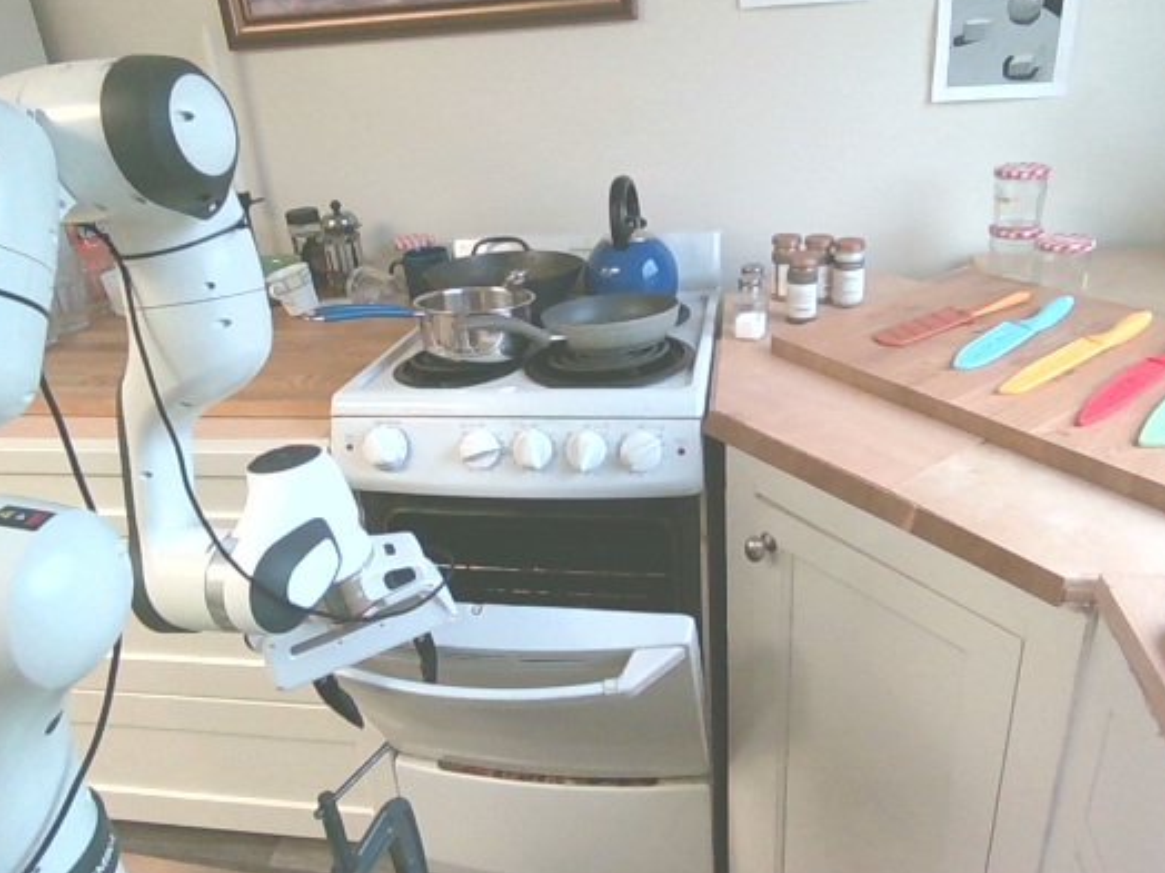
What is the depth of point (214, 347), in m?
0.694
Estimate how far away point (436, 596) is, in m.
0.922
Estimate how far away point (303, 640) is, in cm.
89.1
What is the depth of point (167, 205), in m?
0.607
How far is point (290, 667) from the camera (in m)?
0.894
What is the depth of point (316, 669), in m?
0.906
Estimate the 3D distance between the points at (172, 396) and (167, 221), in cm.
14.8
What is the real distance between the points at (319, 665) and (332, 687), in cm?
4.1
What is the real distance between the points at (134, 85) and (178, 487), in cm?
38.3
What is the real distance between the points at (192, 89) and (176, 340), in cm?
20.3
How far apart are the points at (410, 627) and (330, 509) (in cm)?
18.5
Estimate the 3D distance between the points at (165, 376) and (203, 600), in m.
0.201
